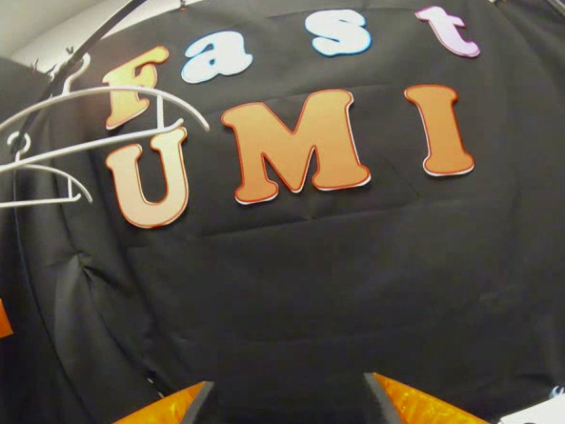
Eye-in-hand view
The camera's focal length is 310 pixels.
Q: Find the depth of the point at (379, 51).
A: 79.3 cm
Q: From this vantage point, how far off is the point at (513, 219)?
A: 73.4 cm
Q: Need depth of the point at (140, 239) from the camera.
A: 95.0 cm
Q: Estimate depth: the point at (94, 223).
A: 98.6 cm
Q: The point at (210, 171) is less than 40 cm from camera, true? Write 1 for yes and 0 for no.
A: 0
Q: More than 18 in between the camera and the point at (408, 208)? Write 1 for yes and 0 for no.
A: 1
